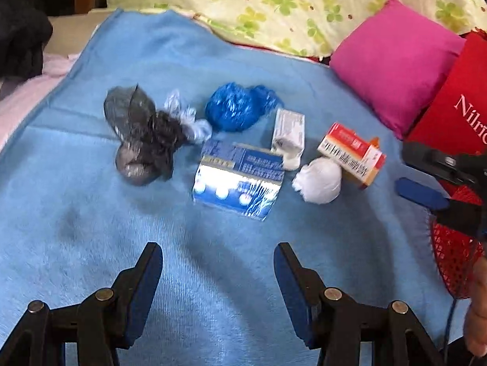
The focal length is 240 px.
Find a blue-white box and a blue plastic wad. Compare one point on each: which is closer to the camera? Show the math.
Blue-white box: pixel (238, 179), depth ≈ 23.2 cm
Blue plastic wad: pixel (237, 106), depth ≈ 29.5 cm
Compare the depths: 23.2 < 29.5
Closer to the camera: blue-white box
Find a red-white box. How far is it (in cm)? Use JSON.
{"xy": [353, 154], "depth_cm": 25.9}
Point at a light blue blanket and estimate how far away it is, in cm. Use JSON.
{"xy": [190, 270], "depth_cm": 20.0}
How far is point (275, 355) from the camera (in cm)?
15.9
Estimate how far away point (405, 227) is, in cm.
26.1
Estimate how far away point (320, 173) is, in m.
0.241
